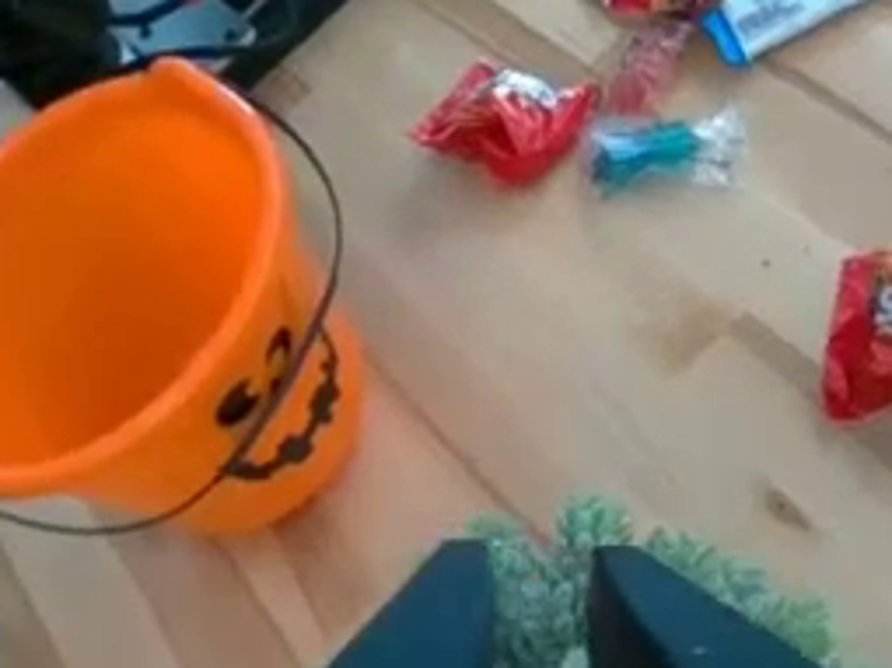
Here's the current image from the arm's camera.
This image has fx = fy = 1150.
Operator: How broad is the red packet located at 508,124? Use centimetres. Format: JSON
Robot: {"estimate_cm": 4}
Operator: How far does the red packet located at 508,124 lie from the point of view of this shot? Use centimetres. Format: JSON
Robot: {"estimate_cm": 49}
